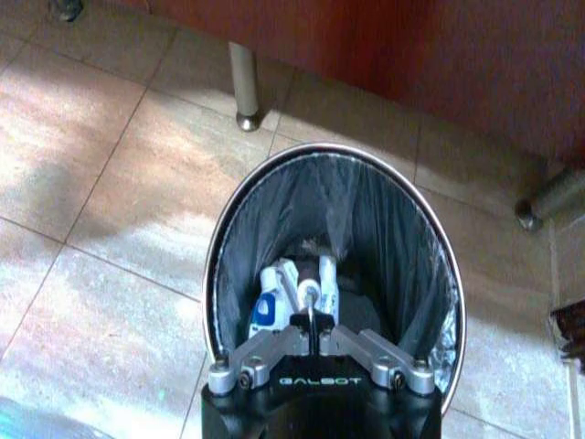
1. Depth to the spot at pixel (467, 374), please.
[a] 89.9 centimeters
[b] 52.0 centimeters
[b] 52.0 centimeters
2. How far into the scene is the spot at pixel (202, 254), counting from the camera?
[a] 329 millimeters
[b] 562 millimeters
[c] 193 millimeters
[b] 562 millimeters
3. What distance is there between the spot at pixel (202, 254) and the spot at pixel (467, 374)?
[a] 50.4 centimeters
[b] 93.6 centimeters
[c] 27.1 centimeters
[a] 50.4 centimeters
